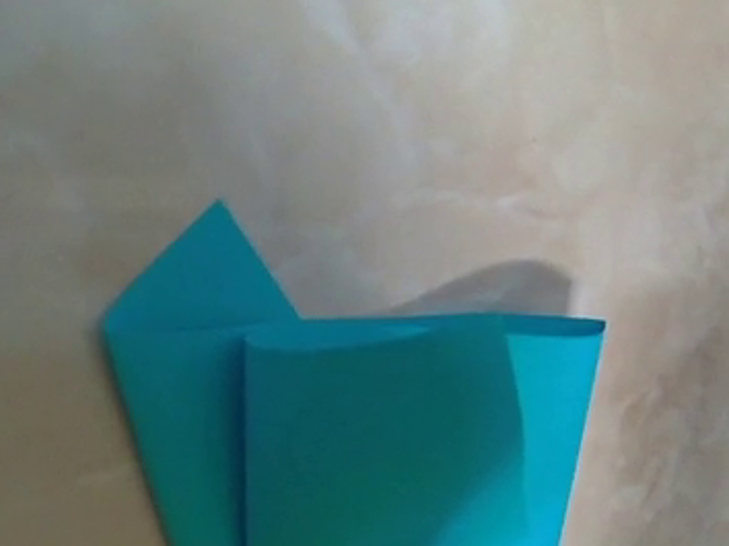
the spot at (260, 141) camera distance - 0.079 metres
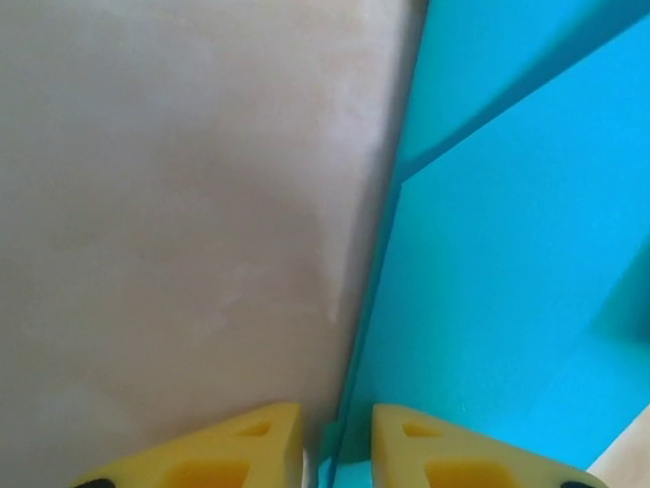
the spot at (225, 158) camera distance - 0.077 metres
